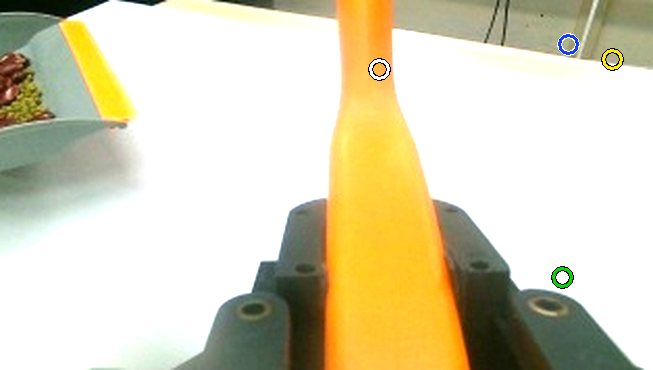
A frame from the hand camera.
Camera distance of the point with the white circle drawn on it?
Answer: 15.2 centimeters.
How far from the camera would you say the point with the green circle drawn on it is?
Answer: 19.4 centimeters.
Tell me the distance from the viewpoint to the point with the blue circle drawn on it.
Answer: 128.7 centimeters.
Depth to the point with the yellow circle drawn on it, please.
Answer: 125.0 centimeters.
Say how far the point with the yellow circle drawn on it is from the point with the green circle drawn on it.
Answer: 131.8 centimeters.
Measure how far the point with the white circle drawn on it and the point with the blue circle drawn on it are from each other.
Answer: 136.5 centimeters.
